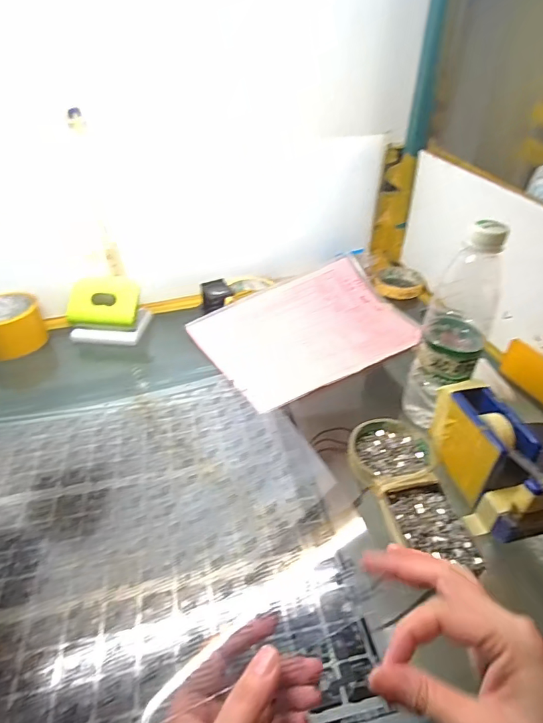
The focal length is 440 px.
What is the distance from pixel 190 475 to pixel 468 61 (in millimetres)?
850

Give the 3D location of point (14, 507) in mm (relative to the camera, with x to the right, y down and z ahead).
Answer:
(-244, 139, 415)

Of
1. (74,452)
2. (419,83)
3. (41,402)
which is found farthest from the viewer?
(41,402)

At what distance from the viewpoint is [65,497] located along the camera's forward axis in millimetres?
422

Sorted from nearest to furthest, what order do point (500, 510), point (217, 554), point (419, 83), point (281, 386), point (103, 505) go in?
point (217, 554), point (500, 510), point (103, 505), point (281, 386), point (419, 83)

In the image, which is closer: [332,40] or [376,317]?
[376,317]

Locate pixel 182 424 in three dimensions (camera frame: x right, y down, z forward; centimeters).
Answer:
(-10.2, 7.3, 50.0)

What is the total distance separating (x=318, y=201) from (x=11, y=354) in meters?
0.573

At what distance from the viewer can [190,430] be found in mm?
494

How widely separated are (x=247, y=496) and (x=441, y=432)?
0.209 meters

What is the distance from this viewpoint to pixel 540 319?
0.558 meters

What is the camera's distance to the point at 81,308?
0.621 metres

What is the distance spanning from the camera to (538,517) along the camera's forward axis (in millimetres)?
355

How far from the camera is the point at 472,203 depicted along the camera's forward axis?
62.3cm

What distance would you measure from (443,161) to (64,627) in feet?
2.403

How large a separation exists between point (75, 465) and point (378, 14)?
862 millimetres

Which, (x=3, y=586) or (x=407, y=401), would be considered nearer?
(x=3, y=586)

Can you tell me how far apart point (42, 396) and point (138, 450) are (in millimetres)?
377

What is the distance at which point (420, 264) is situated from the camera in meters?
0.793

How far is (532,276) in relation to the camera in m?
0.557

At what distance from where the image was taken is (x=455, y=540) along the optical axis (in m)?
0.375

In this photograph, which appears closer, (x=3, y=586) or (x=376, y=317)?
(x=3, y=586)

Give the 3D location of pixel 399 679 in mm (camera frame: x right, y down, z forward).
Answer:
(67, 166, 227)
